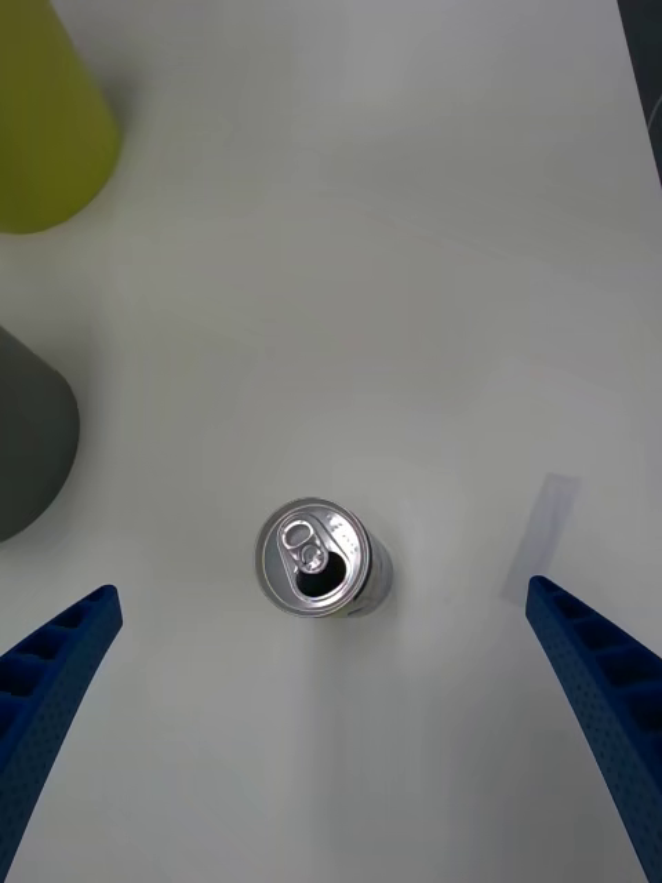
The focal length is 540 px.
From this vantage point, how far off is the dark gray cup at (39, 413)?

Approximately 0.36 m

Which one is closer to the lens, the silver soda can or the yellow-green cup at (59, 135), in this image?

The silver soda can

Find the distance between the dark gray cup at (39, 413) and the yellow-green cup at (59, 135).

Approximately 0.23 m

